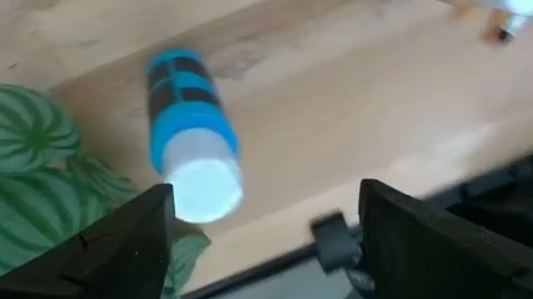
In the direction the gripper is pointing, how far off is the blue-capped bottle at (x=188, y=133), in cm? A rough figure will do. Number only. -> 4
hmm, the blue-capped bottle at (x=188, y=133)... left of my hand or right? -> left
